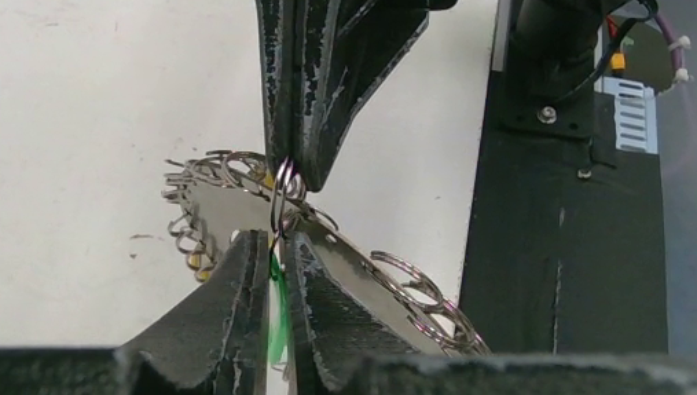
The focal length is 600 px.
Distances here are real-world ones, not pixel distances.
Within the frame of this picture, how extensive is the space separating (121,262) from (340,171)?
177 millimetres

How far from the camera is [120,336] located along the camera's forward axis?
0.40m

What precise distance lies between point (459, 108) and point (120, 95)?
0.949ft

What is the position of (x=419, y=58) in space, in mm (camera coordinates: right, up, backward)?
(60, 119, -515)

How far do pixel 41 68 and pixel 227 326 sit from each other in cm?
52.9

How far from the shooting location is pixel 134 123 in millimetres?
487

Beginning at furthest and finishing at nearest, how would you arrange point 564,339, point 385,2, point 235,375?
point 564,339
point 385,2
point 235,375

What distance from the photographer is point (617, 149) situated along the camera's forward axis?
18.36 inches

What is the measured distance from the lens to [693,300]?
1.353 feet

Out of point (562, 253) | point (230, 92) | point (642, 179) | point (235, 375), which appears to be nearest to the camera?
point (235, 375)

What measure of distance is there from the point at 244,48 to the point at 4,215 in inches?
9.64

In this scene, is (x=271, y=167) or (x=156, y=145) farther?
(x=156, y=145)

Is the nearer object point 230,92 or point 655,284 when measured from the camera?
point 655,284

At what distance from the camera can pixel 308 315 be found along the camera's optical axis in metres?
0.09

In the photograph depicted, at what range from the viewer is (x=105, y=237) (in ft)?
1.43

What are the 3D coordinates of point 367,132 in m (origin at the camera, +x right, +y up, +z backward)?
(0.014, 0.052, -0.479)

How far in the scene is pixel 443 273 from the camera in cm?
42.0

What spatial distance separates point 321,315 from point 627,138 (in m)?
0.44

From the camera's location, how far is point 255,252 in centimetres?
12.5

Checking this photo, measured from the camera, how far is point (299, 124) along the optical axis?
0.461ft

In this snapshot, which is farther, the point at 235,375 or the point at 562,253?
the point at 562,253

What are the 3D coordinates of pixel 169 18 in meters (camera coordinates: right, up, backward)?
(-0.171, 0.171, -0.548)

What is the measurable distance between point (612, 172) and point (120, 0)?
0.47 meters
